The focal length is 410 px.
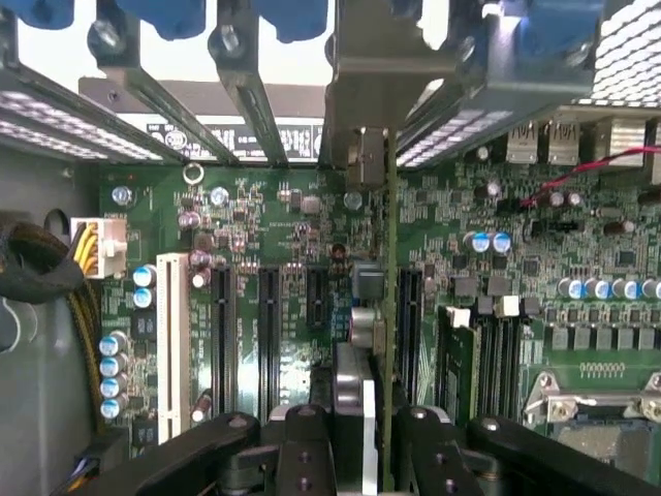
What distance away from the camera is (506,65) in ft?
0.234

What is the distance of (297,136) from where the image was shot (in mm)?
179

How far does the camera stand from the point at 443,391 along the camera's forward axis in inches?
7.23

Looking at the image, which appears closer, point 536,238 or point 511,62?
point 511,62

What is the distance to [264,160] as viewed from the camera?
0.170 metres

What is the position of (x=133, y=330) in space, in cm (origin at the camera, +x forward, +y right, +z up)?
(17.6, -8.5, -3.4)

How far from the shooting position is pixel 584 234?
18.7 cm

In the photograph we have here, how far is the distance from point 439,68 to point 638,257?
0.573 feet

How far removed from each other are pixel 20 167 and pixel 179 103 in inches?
3.30

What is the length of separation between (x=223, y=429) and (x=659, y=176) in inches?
7.12

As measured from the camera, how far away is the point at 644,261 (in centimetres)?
18.9

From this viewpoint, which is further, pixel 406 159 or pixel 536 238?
pixel 536 238

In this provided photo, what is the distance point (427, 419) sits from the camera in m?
0.104

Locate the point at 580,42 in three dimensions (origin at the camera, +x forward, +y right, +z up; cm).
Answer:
(6.7, 4.2, 3.5)

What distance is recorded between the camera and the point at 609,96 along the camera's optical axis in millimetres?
136

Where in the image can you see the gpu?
(389, 269)

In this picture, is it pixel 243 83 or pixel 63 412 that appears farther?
pixel 63 412

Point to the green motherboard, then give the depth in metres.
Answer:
(269, 222), 0.179 metres

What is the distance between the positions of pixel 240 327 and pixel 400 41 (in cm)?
14.1
